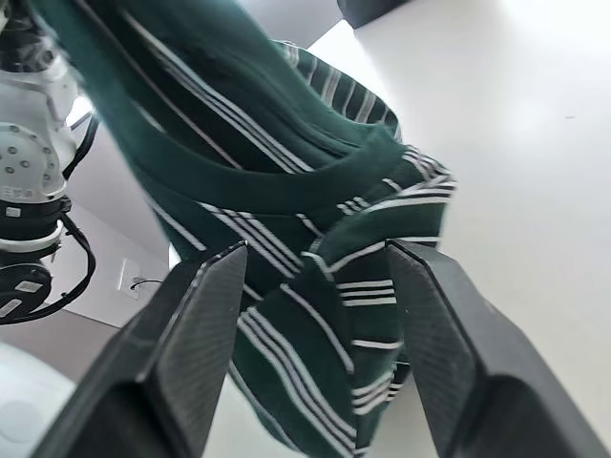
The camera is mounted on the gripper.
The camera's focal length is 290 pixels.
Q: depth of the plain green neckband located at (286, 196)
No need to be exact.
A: 12 centimeters.
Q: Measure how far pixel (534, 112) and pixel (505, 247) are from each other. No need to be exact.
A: 13 centimeters.
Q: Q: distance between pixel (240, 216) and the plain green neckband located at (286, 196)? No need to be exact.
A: 2 centimeters.
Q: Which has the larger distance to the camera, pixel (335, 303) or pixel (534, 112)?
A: Pixel (534, 112).
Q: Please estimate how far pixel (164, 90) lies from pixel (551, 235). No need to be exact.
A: 21 centimeters.
